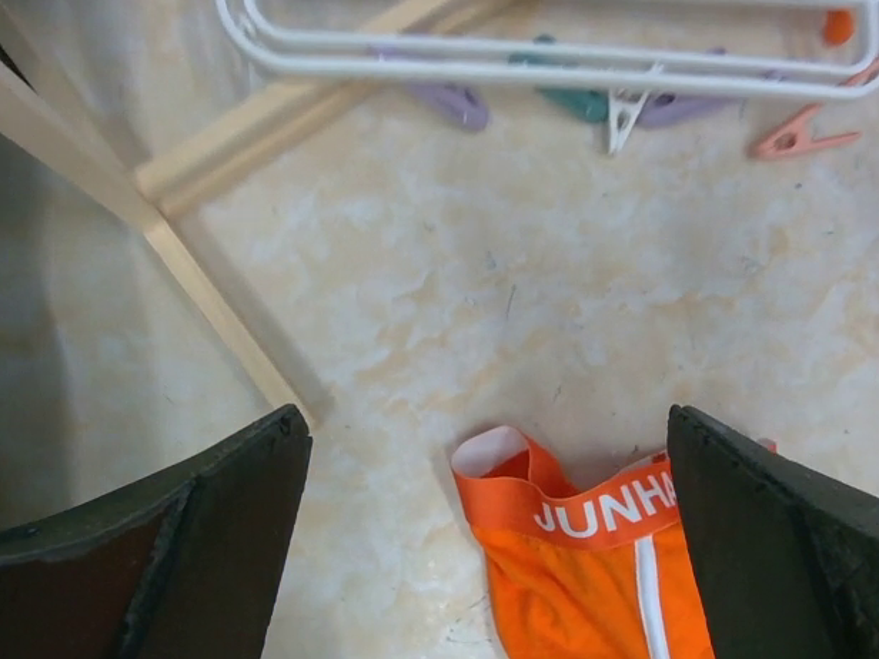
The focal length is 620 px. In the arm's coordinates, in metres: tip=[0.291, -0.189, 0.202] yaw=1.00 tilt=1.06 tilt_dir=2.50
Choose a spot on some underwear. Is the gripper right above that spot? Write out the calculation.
Underwear: pixel (600, 624)
Spot straight below the gripper: (447, 440)
Error right in the image ≈ 0.074 m
Error up in the image ≈ -0.090 m
Image right, in the arm's axes = (cos(yaw), sin(yaw)) = (cos(1.00), sin(1.00)) = (0.540, 0.841)
Image up, in the arm's axes = (-sin(yaw), cos(yaw)) = (-0.841, 0.540)
Move = error right * image right + error up * image up = 0.074 * (0.540, 0.841) + (-0.090) * (-0.841, 0.540) = (0.116, 0.014) m
Goal = tip + move = (0.291, -0.189) + (0.116, 0.014) = (0.407, -0.175) m
Length of the move = sqrt(0.116^2 + 0.014^2) = 0.117 m
Lined up (within 0.02 m)? 0.117 >= 0.02, so no
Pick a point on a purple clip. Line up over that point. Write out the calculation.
Purple clip: pixel (448, 99)
Spot straight below the gripper: (447, 440)
Error right in the image ≈ -0.003 m
Error up in the image ≈ 0.179 m
Image right, in the arm's axes = (cos(yaw), sin(yaw)) = (cos(1.00), sin(1.00)) = (0.540, 0.841)
Image up, in the arm's axes = (-sin(yaw), cos(yaw)) = (-0.841, 0.540)
Move = error right * image right + error up * image up = -0.003 * (0.540, 0.841) + 0.179 * (-0.841, 0.540) = (-0.152, 0.094) m
Goal = tip + move = (0.291, -0.189) + (-0.152, 0.094) = (0.139, -0.095) m
Length of the move = sqrt((-0.152)^2 + 0.094^2) = 0.179 m
Lined up to begin with (within 0.02 m)? 0.179 >= 0.02, so no
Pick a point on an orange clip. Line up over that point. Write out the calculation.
Orange clip: pixel (789, 141)
Spot straight below the gripper: (447, 440)
Error right in the image ≈ 0.200 m
Error up in the image ≈ 0.175 m
Image right, in the arm's axes = (cos(yaw), sin(yaw)) = (cos(1.00), sin(1.00)) = (0.540, 0.841)
Image up, in the arm's axes = (-sin(yaw), cos(yaw)) = (-0.841, 0.540)
Move = error right * image right + error up * image up = 0.200 * (0.540, 0.841) + 0.175 * (-0.841, 0.540) = (-0.039, 0.263) m
Goal = tip + move = (0.291, -0.189) + (-0.039, 0.263) = (0.252, 0.074) m
Length of the move = sqrt((-0.039)^2 + 0.263^2) = 0.266 m
Lined up to begin with (within 0.02 m)? 0.266 >= 0.02, so no
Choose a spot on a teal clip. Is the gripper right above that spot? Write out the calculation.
Teal clip: pixel (584, 103)
Spot straight below the gripper: (447, 440)
Error right in the image ≈ 0.072 m
Error up in the image ≈ 0.185 m
Image right, in the arm's axes = (cos(yaw), sin(yaw)) = (cos(1.00), sin(1.00)) = (0.540, 0.841)
Image up, in the arm's axes = (-sin(yaw), cos(yaw)) = (-0.841, 0.540)
Move = error right * image right + error up * image up = 0.072 * (0.540, 0.841) + 0.185 * (-0.841, 0.540) = (-0.117, 0.160) m
Goal = tip + move = (0.291, -0.189) + (-0.117, 0.160) = (0.174, -0.029) m
Length of the move = sqrt((-0.117)^2 + 0.160^2) = 0.198 m
Lined up (within 0.02 m)? 0.198 >= 0.02, so no
